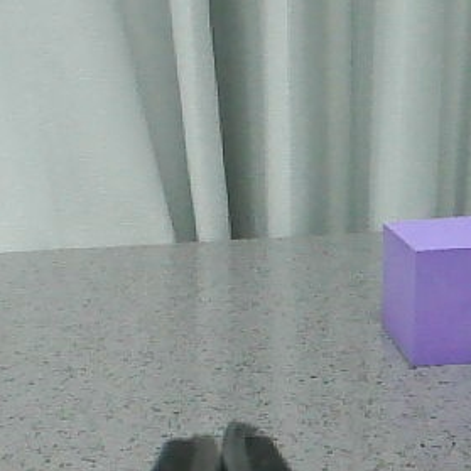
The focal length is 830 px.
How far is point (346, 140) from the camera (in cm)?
67.0
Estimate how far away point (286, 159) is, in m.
0.648
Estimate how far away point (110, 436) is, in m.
0.356
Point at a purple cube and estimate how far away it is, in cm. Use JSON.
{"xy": [463, 287], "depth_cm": 39.5}
